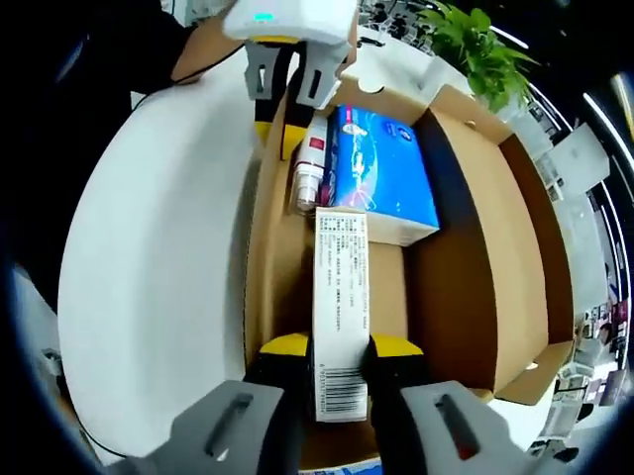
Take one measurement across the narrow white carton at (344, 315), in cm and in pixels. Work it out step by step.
Actual size ≈ 2.7 cm
Opposite edges: (313, 315), (369, 315)
Size in the image = 369 - 313 = 56 px
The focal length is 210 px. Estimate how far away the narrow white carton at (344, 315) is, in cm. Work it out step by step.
Depth = focal length × actual size / size in the image = 210 × 2.7 / 56 = 10.1 cm
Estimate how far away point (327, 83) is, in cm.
13.2
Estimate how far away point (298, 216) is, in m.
0.191
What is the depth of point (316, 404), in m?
0.082
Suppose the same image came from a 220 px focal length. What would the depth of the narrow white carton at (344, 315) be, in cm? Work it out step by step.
Depth = focal length × actual size / size in the image = 220 × 2.7 / 56 = 10.6 cm
